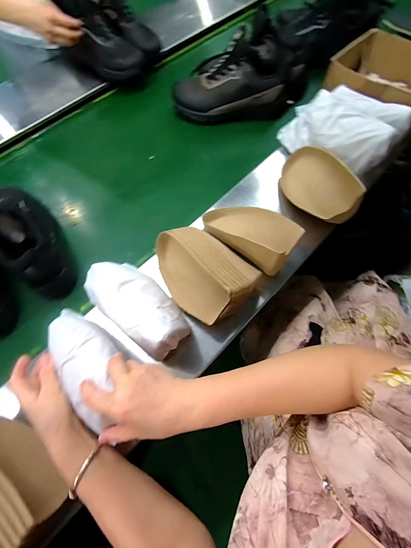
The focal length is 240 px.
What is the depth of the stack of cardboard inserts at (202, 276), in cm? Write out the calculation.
Edge pixels: (157, 236), (243, 301)
Physical size across the view: about 18.9 cm
Size in pixels = sqrt((243 - 157)^2 + (301 - 236)^2) = 108 px
Depth = focal length * physical size / size in pixels = 240 * 18.9 / 108 = 42.0 cm
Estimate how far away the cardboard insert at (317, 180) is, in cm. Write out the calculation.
Edge pixels: (284, 163), (357, 208)
Physical size across the view: about 18.1 cm
Size in pixels = sqrt((357 - 284)^2 + (208 - 163)^2) = 86 px
Depth = focal length * physical size / size in pixels = 240 * 18.1 / 86 = 50.5 cm
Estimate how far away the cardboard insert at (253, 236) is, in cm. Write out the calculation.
Edge pixels: (205, 213), (282, 267)
Physical size across the view: about 18.8 cm
Size in pixels = sqrt((282 - 205)^2 + (267 - 213)^2) = 94 px
Depth = focal length * physical size / size in pixels = 240 * 18.8 / 94 = 48.0 cm
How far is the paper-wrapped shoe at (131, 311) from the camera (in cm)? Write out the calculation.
Edge pixels: (92, 265), (179, 343)
Physical size across the view: about 19.7 cm
Size in pixels = sqrt((179 - 92)^2 + (343 - 265)^2) = 117 px
Depth = focal length * physical size / size in pixels = 240 * 19.7 / 117 = 40.4 cm
